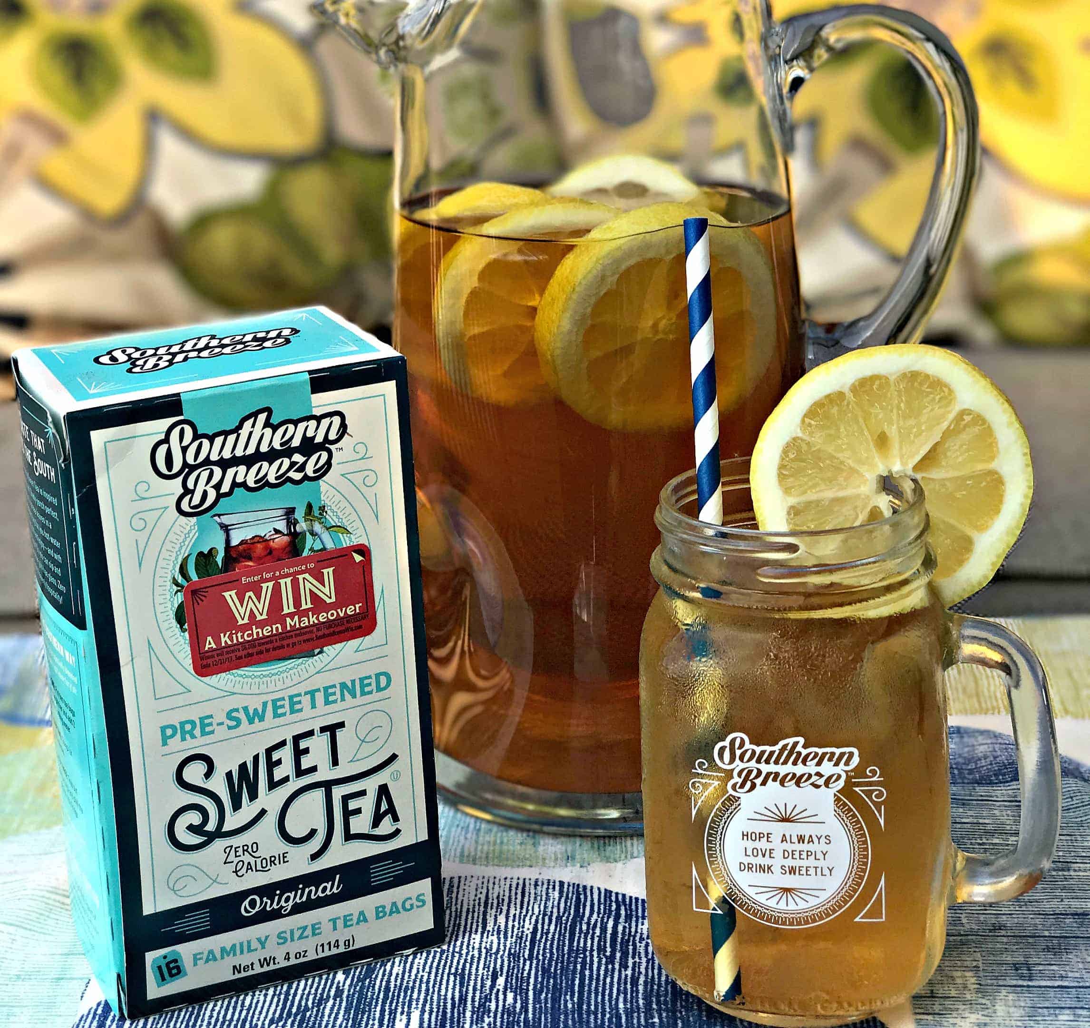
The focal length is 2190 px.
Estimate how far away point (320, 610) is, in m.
0.53
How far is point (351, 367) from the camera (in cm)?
52.1
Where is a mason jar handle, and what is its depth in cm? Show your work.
Pixel: (1030, 767)
Endpoints: (1010, 631), (1017, 895)
Size in pixels = √((1017 − 1010)² + (895 − 631)²) = 264 px
Actual size ≈ 6.3 cm
Depth = focal length × actual size / size in pixels = 2190 × 6.3 / 264 = 52.3 cm
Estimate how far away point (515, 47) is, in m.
0.61
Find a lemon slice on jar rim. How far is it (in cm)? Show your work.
Pixel: (900, 439)
Endpoints: (765, 422), (1031, 490)
Size in pixels = √((1031 − 765)² + (490 − 422)²) = 275 px
Actual size ≈ 6.6 cm
Depth = focal length × actual size / size in pixels = 2190 × 6.6 / 275 = 52.6 cm
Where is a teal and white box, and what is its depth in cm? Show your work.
Pixel: (232, 651)
Endpoints: (210, 329), (259, 983)
Size in pixels = √((259 − 210)² + (983 − 329)²) = 656 px
Actual size ≈ 15.8 cm
Depth = focal length × actual size / size in pixels = 2190 × 15.8 / 656 = 52.7 cm
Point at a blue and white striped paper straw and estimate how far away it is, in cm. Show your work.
Pixel: (706, 513)
Endpoints: (695, 218), (728, 997)
Size in pixels = √((728 − 695)² + (997 − 218)²) = 780 px
Actual size ≈ 19.0 cm
Depth = focal length × actual size / size in pixels = 2190 × 19.0 / 780 = 53.3 cm
